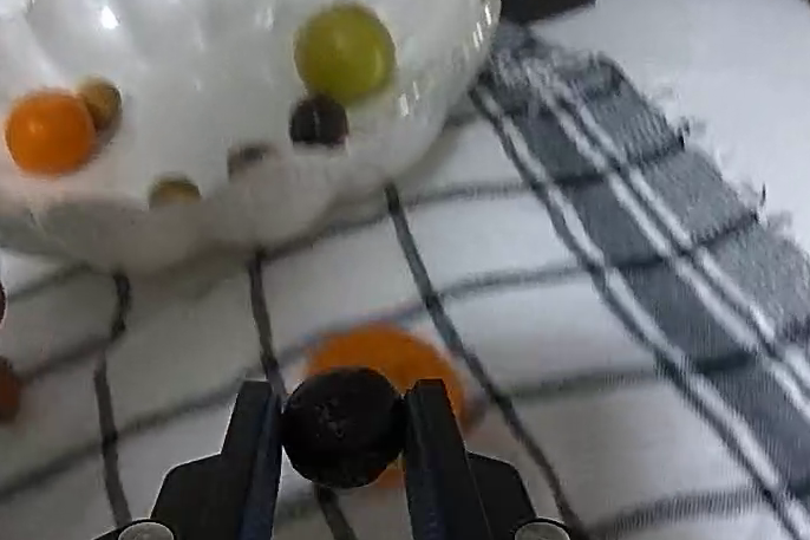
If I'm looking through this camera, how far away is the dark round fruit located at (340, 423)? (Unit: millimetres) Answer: Roughly 117 millimetres from the viewpoint.
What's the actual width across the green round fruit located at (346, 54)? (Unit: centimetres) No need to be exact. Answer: Best guess: 4 centimetres.
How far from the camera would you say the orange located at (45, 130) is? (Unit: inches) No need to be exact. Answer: I'd estimate 13 inches.
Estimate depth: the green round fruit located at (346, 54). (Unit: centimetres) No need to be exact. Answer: 32 centimetres, roughly.
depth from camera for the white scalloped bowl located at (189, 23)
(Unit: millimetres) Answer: Close to 415 millimetres.
